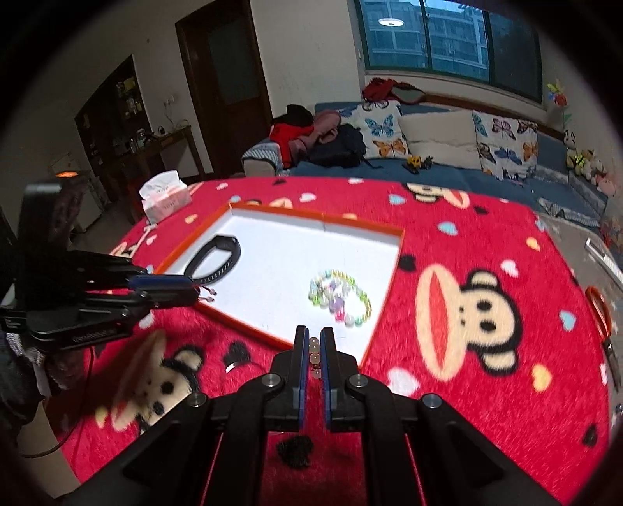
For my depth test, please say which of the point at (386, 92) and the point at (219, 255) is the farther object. Of the pair the point at (386, 92) and the point at (219, 255), the one farther out is the point at (386, 92).
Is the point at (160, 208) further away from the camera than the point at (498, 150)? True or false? False
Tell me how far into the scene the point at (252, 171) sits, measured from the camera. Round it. The distance between the camera and the point at (252, 171) comes out to 1.32 m.
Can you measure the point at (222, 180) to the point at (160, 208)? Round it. The Euclidean distance from the point at (222, 180) to the point at (160, 208) measures 0.20 m.
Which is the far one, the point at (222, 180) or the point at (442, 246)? Depth comparison of the point at (222, 180) and the point at (442, 246): the farther is the point at (222, 180).
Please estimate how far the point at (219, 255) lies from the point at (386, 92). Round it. distance from the point at (219, 255) to the point at (386, 92) is roughly 1.84 m
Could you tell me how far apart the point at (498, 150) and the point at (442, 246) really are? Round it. The vector from the point at (498, 150) to the point at (442, 246) has a length of 1.64 m.
